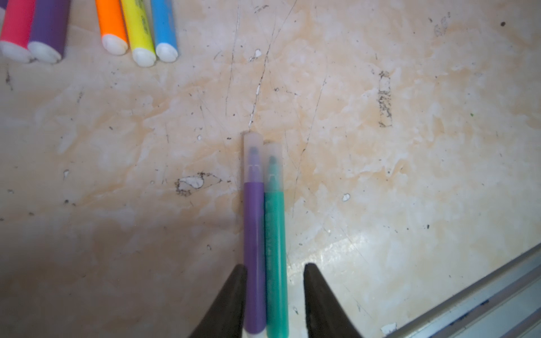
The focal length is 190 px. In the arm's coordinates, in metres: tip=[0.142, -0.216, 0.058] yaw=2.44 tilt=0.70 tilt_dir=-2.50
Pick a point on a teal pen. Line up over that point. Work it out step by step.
Teal pen: at (275, 217)
Spot straight below the gripper: (263, 256)
Gap right in the picture ≈ 0.008 m
Gap up in the picture ≈ 0.025 m
Picture right, in the arm's axes = (cos(yaw), sin(yaw)) = (cos(2.44), sin(2.44)) = (-0.764, 0.645)
Picture up, in the arm's axes = (-sin(yaw), cos(yaw)) = (-0.645, -0.764)
Move = gap right × picture right + gap up × picture up = 0.008 × (-0.764, 0.645) + 0.025 × (-0.645, -0.764) = (-0.022, -0.014) m
Target = tip + move = (0.142, -0.216) + (-0.022, -0.014) = (0.120, -0.230) m
Length of the move = √((-0.022)² + (-0.014)²) = 0.026 m
Lined up before the move (within 0.02 m)? 0.026 ≥ 0.02, so no
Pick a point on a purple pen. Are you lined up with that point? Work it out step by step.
Purple pen: at (254, 190)
Spot straight below the gripper: (263, 256)
Gap right in the picture ≈ -0.007 m
Gap up in the picture ≈ 0.042 m
Picture right, in the arm's axes = (cos(yaw), sin(yaw)) = (cos(2.44), sin(2.44)) = (-0.764, 0.645)
Picture up, in the arm's axes = (-sin(yaw), cos(yaw)) = (-0.645, -0.764)
Move = gap right × picture right + gap up × picture up = -0.007 × (-0.764, 0.645) + 0.042 × (-0.645, -0.764) = (-0.022, -0.037) m
Target = tip + move = (0.142, -0.216) + (-0.022, -0.037) = (0.120, -0.253) m
Length of the move = √((-0.022)² + (-0.037)²) = 0.043 m
Lined up (within 0.02 m)? 0.043 ≥ 0.02, so no
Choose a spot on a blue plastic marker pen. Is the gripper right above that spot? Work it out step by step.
Blue plastic marker pen: at (164, 29)
Spot straight below the gripper: (263, 256)
Gap right in the picture ≈ -0.079 m
Gap up in the picture ≈ 0.155 m
Picture right, in the arm's axes = (cos(yaw), sin(yaw)) = (cos(2.44), sin(2.44)) = (-0.764, 0.645)
Picture up, in the arm's axes = (-sin(yaw), cos(yaw)) = (-0.645, -0.764)
Move = gap right × picture right + gap up × picture up = -0.079 × (-0.764, 0.645) + 0.155 × (-0.645, -0.764) = (-0.040, -0.169) m
Target = tip + move = (0.142, -0.216) + (-0.040, -0.169) = (0.102, -0.385) m
Length of the move = √((-0.040)² + (-0.169)²) = 0.174 m
Lined up (within 0.02 m)? 0.174 ≥ 0.02, so no
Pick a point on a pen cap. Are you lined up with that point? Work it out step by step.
Pen cap: at (252, 137)
Spot straight below the gripper: (263, 256)
Gap right in the picture ≈ -0.009 m
Gap up in the picture ≈ 0.082 m
Picture right, in the arm's axes = (cos(yaw), sin(yaw)) = (cos(2.44), sin(2.44)) = (-0.764, 0.645)
Picture up, in the arm's axes = (-sin(yaw), cos(yaw)) = (-0.645, -0.764)
Move = gap right × picture right + gap up × picture up = -0.009 × (-0.764, 0.645) + 0.082 × (-0.645, -0.764) = (-0.046, -0.068) m
Target = tip + move = (0.142, -0.216) + (-0.046, -0.068) = (0.096, -0.284) m
Length of the move = √((-0.046)² + (-0.068)²) = 0.082 m
Lined up (within 0.02 m)? 0.082 ≥ 0.02, so no
